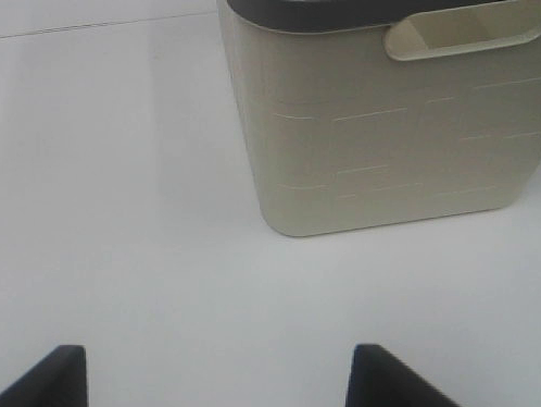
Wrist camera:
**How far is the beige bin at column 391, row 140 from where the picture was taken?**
About 35.7cm from the camera.

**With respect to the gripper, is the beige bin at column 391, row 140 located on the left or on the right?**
Right, as far as I can tell.

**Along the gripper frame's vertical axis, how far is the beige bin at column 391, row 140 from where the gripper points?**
Just 0.7cm up.

